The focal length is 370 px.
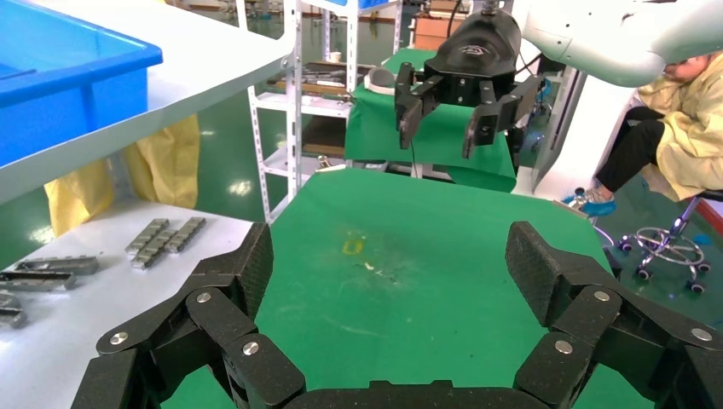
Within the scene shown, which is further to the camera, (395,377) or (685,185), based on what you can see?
(685,185)

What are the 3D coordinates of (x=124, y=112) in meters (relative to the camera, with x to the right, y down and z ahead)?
(-0.230, -0.093, 0.355)

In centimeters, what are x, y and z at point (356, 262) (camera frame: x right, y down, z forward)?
(-1.0, 8.9, 62.9)

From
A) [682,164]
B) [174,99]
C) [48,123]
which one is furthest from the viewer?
[682,164]

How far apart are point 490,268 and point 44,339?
28.17 inches

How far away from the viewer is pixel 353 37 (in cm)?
128.7

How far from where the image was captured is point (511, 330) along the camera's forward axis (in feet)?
1.738

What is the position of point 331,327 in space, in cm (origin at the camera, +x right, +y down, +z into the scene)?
(-4.3, 16.2, 50.8)

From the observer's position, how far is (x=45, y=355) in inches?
21.24

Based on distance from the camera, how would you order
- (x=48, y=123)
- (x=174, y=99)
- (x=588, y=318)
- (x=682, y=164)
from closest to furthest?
(x=588, y=318)
(x=48, y=123)
(x=174, y=99)
(x=682, y=164)

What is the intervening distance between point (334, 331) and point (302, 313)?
0.056 meters

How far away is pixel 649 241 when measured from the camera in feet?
7.005

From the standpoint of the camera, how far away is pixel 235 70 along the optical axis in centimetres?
52.8

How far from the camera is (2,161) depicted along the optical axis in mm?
272

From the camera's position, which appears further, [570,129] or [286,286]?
[570,129]

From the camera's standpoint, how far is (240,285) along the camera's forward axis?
0.390 feet

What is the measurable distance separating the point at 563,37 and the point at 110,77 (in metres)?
0.565

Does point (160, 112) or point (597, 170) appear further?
point (597, 170)

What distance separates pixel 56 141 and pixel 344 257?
42.3 cm

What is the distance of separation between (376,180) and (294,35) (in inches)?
14.32

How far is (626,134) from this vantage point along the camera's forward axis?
1.723 metres

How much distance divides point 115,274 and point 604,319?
78.0 cm

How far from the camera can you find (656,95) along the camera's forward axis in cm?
180.7
